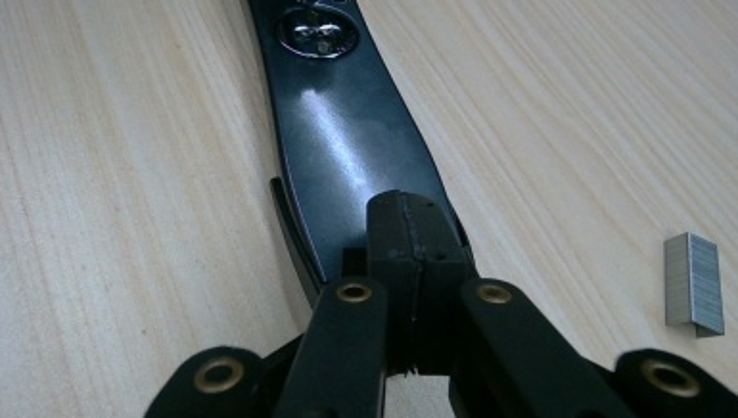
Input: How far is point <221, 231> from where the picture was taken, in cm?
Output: 12.0 cm
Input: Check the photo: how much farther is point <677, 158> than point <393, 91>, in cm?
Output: 4.3 cm
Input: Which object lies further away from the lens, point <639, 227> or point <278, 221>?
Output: Point <639, 227>
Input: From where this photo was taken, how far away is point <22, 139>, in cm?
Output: 11.6 cm
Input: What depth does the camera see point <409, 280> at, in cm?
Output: 7.6 cm
